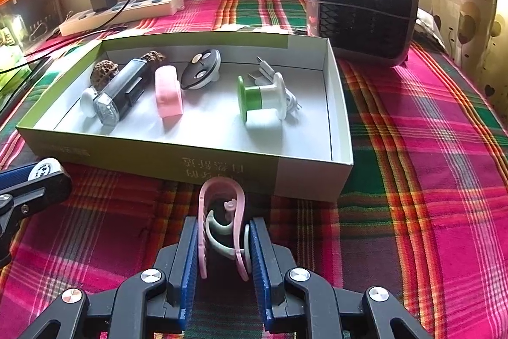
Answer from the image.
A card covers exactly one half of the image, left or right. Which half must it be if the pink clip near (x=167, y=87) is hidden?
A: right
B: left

B: left

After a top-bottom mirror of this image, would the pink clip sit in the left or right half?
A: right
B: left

B: left

